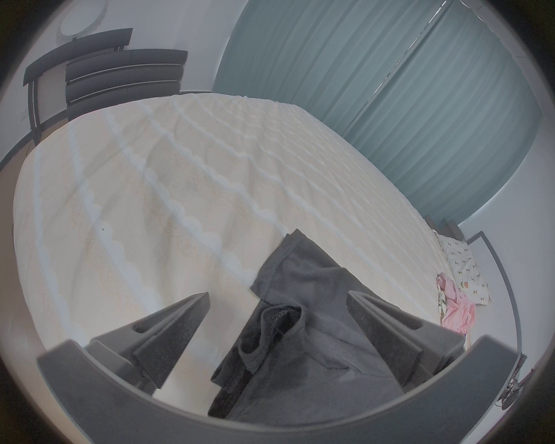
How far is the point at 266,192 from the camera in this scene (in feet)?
0.723

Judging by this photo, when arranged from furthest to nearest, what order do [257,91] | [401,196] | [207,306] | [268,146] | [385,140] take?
[257,91]
[385,140]
[401,196]
[268,146]
[207,306]

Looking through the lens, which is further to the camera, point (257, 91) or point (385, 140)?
point (257, 91)

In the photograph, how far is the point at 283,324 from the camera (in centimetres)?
11.5

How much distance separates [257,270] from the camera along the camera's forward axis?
14.8 cm

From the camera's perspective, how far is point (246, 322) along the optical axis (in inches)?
4.50

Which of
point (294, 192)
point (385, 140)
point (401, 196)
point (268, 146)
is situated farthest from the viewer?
point (385, 140)

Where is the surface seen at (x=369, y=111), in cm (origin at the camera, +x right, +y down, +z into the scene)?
(80.2, -96.0, 97.9)

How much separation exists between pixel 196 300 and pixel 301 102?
167.0cm

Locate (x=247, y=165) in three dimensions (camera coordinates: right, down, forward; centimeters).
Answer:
(-4.9, -9.6, 24.0)

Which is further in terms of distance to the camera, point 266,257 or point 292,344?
point 266,257

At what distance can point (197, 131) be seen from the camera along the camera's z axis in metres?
0.246

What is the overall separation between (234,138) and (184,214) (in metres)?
0.217

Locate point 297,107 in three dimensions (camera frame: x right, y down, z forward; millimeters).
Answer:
(144, -817, 899)

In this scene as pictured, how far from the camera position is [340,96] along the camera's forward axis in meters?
1.015

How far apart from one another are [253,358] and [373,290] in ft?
0.718

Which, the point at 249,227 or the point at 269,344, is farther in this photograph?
the point at 249,227

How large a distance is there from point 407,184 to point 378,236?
137.6cm

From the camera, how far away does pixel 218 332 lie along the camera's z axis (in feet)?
0.324

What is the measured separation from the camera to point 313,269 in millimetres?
172

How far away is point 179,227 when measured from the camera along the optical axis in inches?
5.28

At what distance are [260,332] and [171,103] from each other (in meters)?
0.452

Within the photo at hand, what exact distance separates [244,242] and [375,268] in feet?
0.813
